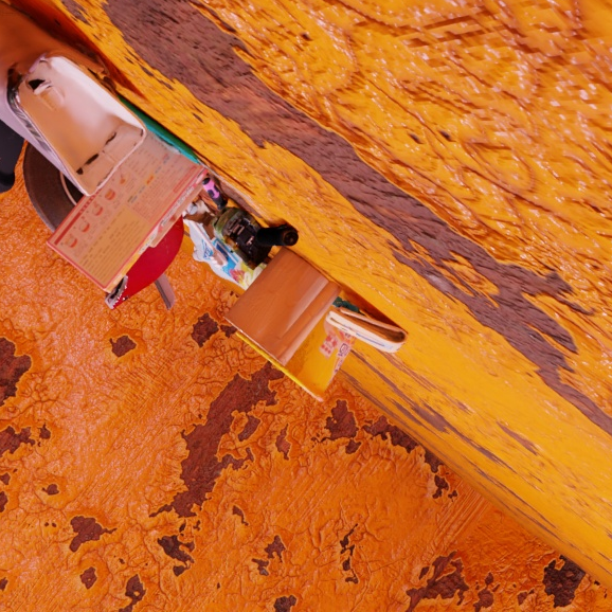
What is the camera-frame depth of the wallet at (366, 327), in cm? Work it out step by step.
Edge pixels: (327, 314), (404, 342)
Physical size across the view ≈ 8.8 cm
Size in pixels = sqrt((404 - 327)^2 + (342 - 314)^2) = 82 px
Focal length ≈ 970 px
Distance = focal length * physical size / size in pixels = 970 * 8.8 / 82 = 104.1 cm
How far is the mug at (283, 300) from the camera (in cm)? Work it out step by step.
Edge pixels: (313, 265), (252, 342)
Physical size across the view ≈ 10.8 cm
Size in pixels = sqrt((313 - 252)^2 + (342 - 265)^2) = 98 px
Distance = focal length * physical size / size in pixels = 970 * 10.8 / 98 = 106.9 cm
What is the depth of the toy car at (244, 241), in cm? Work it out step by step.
Edge pixels: (219, 211), (268, 258)
Physical size across the view ≈ 7.4 cm
Size in pixels = sqrt((268 - 219)^2 + (258 - 211)^2) = 68 px
Distance = focal length * physical size / size in pixels = 970 * 7.4 / 68 = 105.6 cm
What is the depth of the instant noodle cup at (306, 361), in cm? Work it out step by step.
Edge pixels: (235, 327), (323, 394)
Physical size across the view ≈ 13.9 cm
Size in pixels = sqrt((323 - 235)^2 + (394 - 327)^2) = 111 px
Distance = focal length * physical size / size in pixels = 970 * 13.9 / 111 = 121.5 cm
